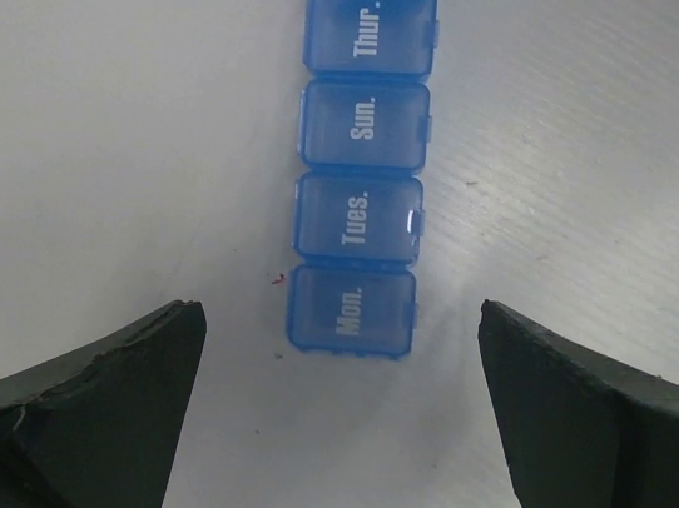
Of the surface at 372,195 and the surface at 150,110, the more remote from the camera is the surface at 150,110.
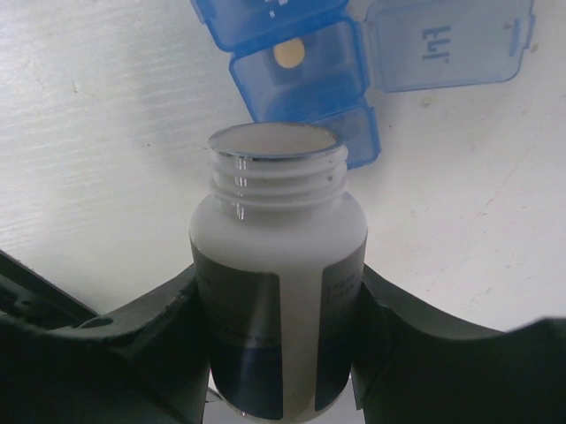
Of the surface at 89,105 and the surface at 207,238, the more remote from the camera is the surface at 89,105.
